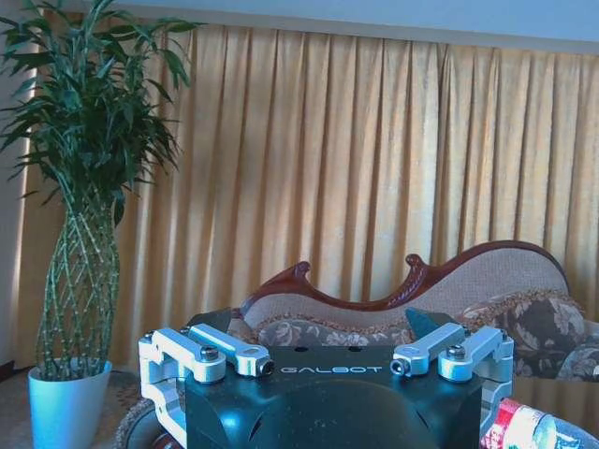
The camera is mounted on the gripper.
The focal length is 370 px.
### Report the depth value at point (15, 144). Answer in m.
2.2

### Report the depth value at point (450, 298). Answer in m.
1.8

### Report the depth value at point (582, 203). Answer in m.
2.5

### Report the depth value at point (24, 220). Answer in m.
2.3

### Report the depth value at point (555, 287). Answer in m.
1.8

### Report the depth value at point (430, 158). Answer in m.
2.4

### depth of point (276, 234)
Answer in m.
2.4

